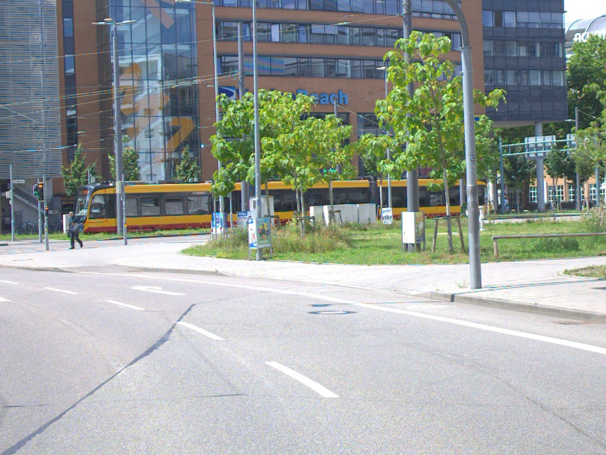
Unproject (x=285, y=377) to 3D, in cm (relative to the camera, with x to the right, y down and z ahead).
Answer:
(-17, 143, 1363)

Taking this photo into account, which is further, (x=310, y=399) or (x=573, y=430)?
(x=310, y=399)

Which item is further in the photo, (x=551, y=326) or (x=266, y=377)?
(x=551, y=326)

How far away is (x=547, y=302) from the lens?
22267 mm

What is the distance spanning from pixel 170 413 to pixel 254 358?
440 centimetres

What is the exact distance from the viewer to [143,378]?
537 inches

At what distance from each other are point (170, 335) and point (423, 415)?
8.12 metres

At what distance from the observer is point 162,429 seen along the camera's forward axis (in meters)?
10.3

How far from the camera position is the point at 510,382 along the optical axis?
42.5 ft

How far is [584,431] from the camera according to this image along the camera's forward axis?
10.1 m

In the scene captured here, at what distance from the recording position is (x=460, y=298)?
24.5 metres

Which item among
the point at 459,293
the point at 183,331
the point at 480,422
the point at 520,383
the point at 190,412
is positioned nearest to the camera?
the point at 480,422

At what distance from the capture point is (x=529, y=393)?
39.8ft

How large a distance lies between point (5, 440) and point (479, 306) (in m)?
14.7

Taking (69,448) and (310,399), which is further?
(310,399)

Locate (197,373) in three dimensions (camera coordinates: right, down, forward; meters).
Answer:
(-1.04, 1.43, 14.07)

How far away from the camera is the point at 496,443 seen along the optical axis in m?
9.48

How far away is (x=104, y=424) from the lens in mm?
10710

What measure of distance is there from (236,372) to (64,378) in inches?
66.5

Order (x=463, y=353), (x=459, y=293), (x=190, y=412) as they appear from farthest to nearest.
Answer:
(x=459, y=293) → (x=463, y=353) → (x=190, y=412)

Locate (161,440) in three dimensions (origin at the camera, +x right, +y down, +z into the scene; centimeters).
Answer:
(-98, 146, 982)

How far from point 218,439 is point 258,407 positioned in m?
1.56

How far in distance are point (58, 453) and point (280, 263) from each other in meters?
31.9
